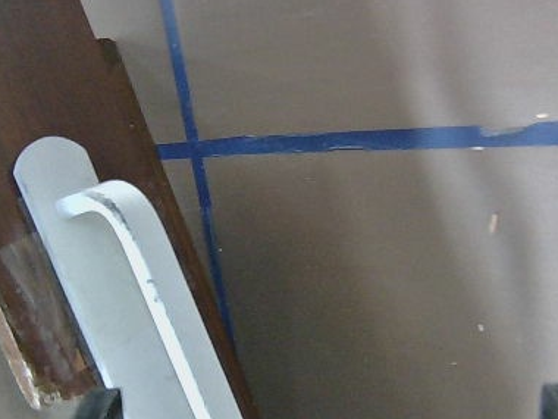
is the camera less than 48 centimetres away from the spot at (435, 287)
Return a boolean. true
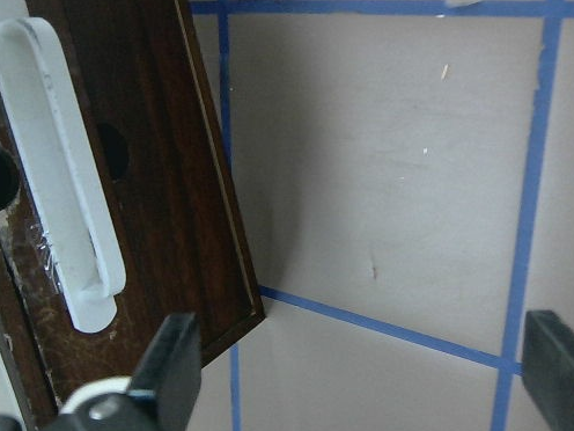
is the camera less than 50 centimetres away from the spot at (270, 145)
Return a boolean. true
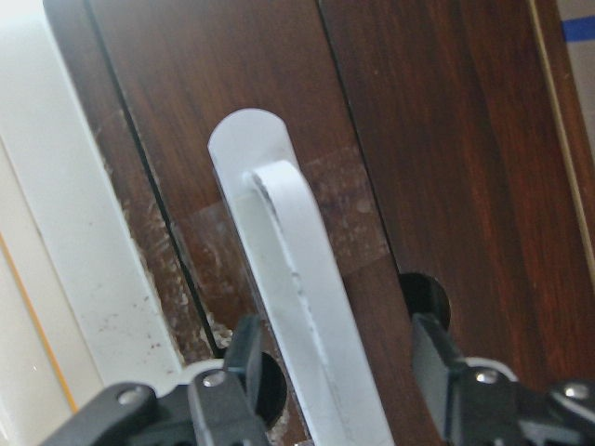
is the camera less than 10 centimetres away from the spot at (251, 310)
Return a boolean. false
